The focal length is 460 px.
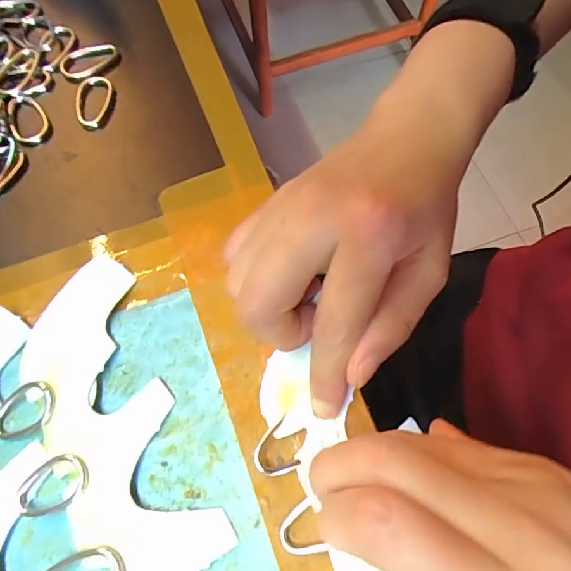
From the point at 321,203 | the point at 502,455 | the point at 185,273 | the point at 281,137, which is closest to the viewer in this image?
the point at 502,455

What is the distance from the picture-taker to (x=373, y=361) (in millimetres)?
167

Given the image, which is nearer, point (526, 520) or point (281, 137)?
point (526, 520)

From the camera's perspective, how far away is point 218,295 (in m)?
0.210

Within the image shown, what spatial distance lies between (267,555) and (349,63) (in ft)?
4.272

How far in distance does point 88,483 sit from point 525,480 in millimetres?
153

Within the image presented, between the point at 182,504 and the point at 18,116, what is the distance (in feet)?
0.728

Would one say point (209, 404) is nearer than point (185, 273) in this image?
Yes

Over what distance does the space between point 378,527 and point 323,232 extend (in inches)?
3.64

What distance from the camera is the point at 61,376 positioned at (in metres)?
0.193

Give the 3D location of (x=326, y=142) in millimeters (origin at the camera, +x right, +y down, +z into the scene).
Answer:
(103, -360, 1155)

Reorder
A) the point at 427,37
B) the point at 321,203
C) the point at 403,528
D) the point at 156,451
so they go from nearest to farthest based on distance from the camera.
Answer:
the point at 403,528 → the point at 321,203 → the point at 156,451 → the point at 427,37

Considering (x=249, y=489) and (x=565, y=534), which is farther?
(x=249, y=489)

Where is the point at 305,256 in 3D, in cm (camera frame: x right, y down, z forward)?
(0.7, -1.0, 16.2)

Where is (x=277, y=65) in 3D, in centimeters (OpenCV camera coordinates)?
(-1.8, -49.2, 102.7)

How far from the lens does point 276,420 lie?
0.606ft

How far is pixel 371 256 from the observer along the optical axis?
158mm

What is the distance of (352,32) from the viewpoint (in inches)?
55.58

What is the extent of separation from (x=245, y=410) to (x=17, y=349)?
0.105m

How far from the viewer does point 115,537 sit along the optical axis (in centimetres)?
17.1

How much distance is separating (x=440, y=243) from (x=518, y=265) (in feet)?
0.792

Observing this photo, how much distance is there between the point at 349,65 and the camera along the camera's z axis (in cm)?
125.5

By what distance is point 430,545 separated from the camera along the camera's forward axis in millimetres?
109
